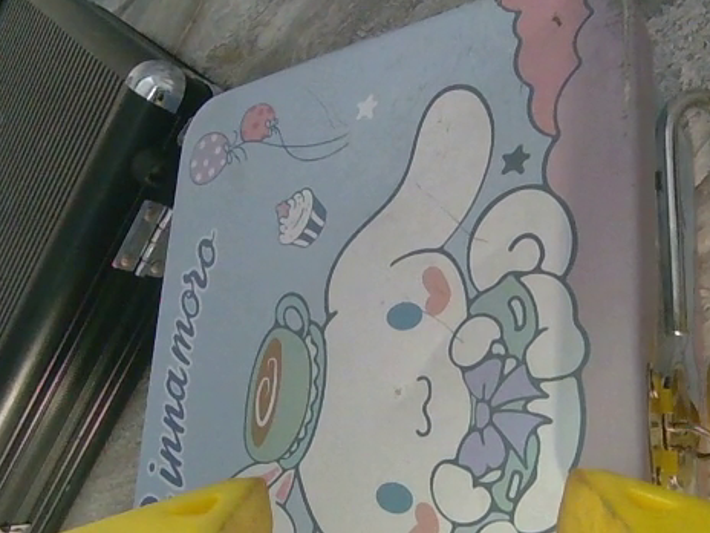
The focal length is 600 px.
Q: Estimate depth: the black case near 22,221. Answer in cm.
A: 27 cm
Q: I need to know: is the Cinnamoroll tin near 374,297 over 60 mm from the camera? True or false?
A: True
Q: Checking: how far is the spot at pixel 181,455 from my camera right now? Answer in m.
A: 0.16 m
